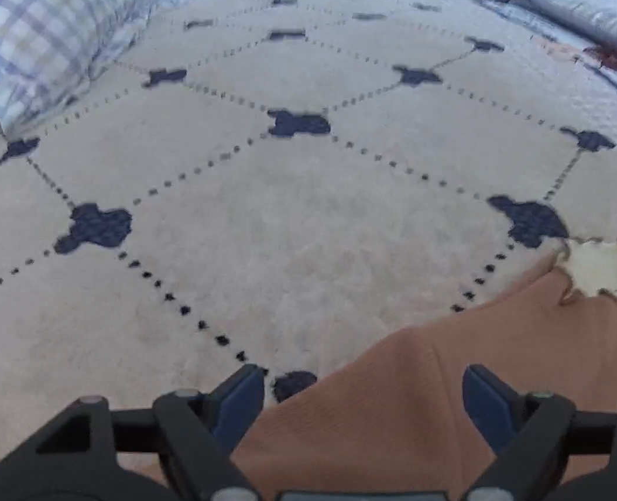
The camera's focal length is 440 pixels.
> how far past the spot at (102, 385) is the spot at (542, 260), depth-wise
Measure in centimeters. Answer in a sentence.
The offset in depth of the spot at (542, 260) relative to the spot at (102, 385) is 5.0 cm.
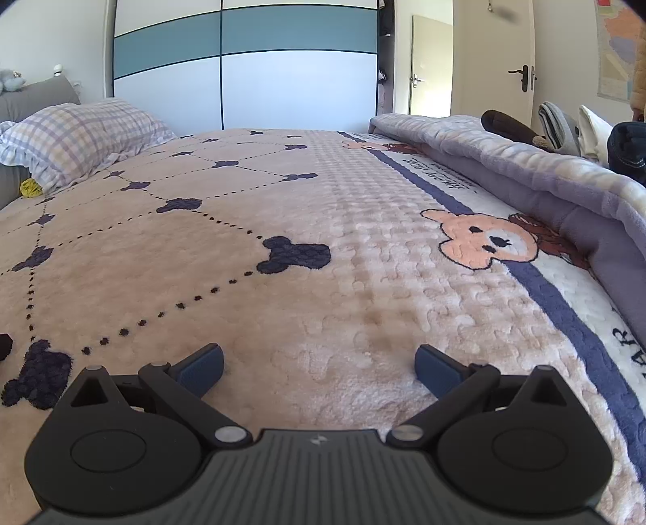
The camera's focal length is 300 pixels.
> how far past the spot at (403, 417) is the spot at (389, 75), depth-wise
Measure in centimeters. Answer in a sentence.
The offset in depth of the spot at (389, 75) relative to the spot at (403, 417) is 129.6 cm.
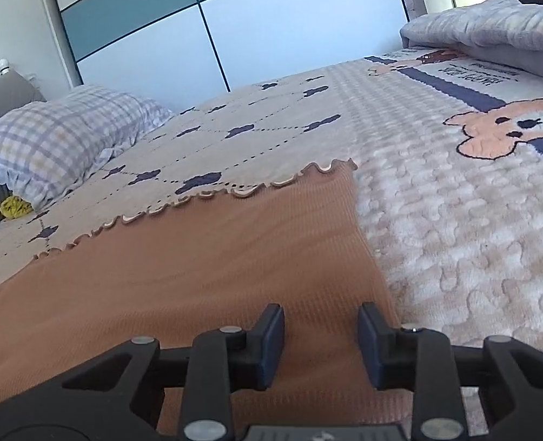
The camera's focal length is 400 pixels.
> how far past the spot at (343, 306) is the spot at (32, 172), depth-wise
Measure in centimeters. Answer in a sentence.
The offset in depth of the spot at (32, 172) relative to the spot at (343, 306) is 68.3 cm.
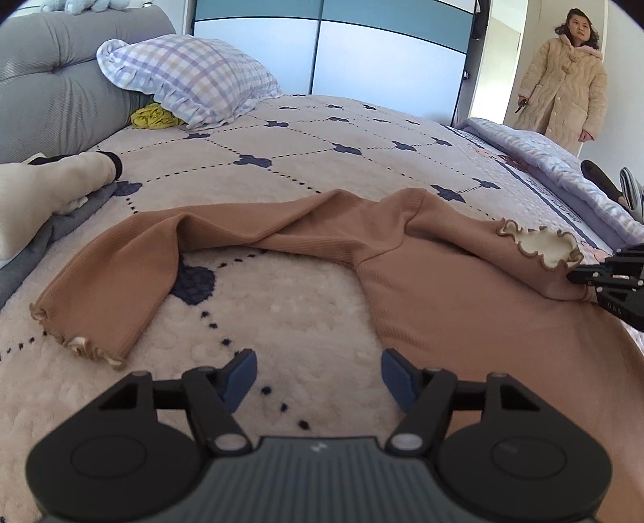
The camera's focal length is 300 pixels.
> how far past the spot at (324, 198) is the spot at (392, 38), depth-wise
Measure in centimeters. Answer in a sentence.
The offset in depth of the spot at (392, 38) relative to the spot at (324, 198) is 92.1 cm.
